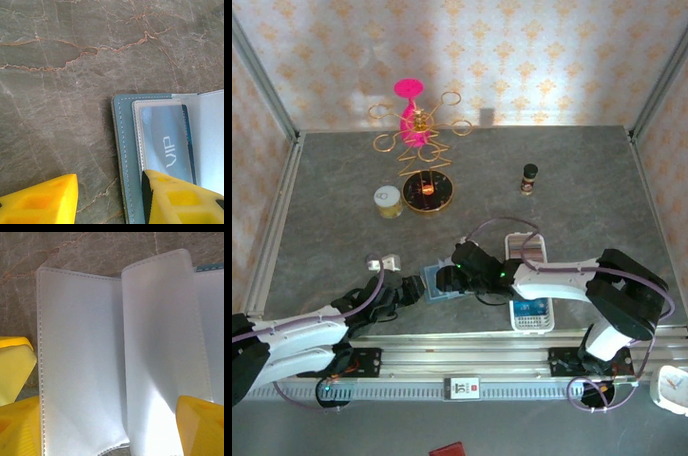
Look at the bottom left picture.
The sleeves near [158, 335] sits 0.040 metres from the gripper's fingertips.
